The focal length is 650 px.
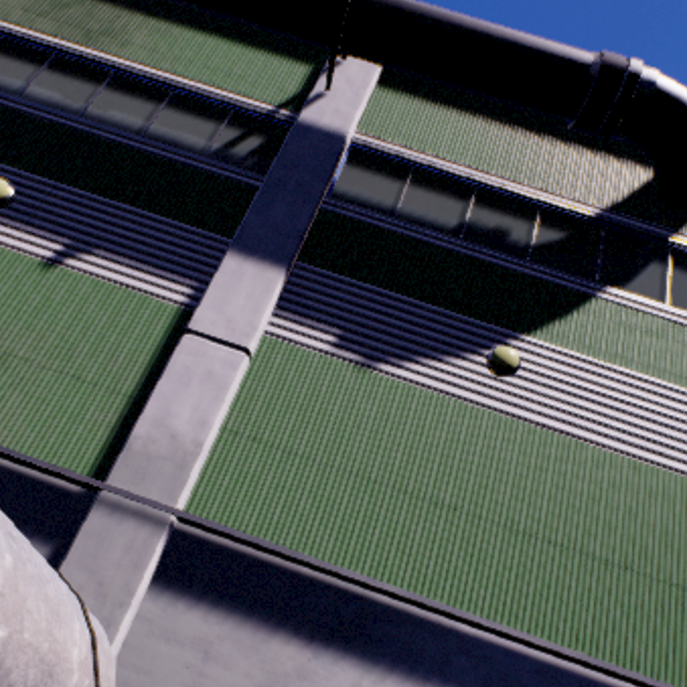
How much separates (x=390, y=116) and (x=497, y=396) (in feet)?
19.5

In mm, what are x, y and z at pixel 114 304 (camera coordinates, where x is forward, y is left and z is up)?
(9223, 3299, 509)

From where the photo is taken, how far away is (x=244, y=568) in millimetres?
7364

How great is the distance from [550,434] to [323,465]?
10.7 ft

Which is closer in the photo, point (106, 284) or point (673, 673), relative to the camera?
point (673, 673)

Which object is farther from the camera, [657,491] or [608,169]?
[608,169]

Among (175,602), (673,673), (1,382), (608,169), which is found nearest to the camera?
(175,602)

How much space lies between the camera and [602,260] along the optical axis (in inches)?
449

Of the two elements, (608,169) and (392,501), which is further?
(608,169)

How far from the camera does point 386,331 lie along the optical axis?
9.71 metres

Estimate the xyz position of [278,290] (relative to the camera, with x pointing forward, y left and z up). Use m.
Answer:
(9.60, 0.98, 0.72)

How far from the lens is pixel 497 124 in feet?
42.2

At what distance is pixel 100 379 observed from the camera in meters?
8.50

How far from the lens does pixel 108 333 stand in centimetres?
893

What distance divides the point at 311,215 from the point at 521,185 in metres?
3.96

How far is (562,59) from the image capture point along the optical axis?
11180 mm

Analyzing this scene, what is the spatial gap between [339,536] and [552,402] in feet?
12.3

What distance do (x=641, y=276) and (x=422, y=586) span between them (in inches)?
266

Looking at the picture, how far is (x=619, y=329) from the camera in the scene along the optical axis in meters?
10.4

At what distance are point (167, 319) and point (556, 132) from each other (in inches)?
325

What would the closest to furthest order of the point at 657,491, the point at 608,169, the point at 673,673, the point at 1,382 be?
the point at 673,673 → the point at 1,382 → the point at 657,491 → the point at 608,169

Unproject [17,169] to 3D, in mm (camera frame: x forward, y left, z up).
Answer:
(10418, 5213, 2710)

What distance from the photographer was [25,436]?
7867 mm
